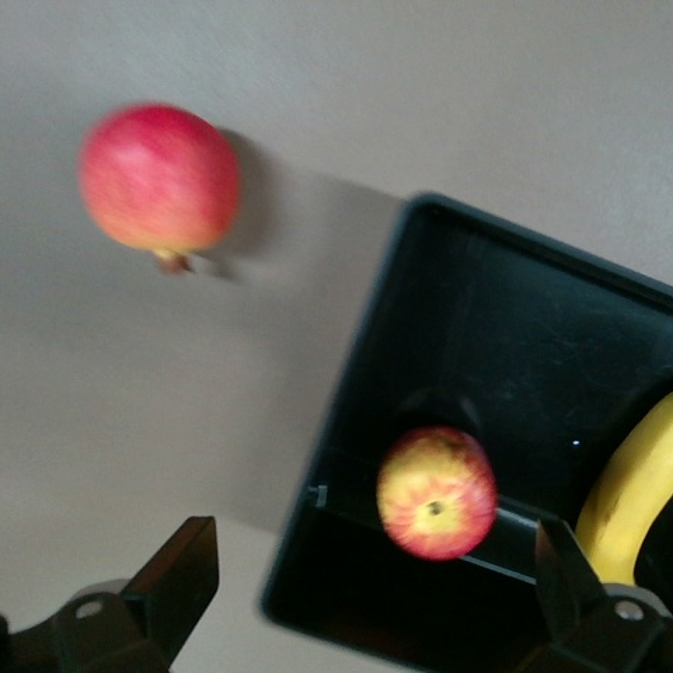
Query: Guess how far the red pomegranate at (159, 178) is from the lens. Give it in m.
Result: 0.258 metres.
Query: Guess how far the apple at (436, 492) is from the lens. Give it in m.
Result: 0.302 metres.
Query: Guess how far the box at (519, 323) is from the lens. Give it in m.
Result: 0.337 metres.
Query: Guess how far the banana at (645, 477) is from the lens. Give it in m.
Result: 0.322 metres.
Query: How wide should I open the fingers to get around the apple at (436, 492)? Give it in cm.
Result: 6.9 centimetres.
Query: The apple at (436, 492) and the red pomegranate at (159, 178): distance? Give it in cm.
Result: 21.5 centimetres.
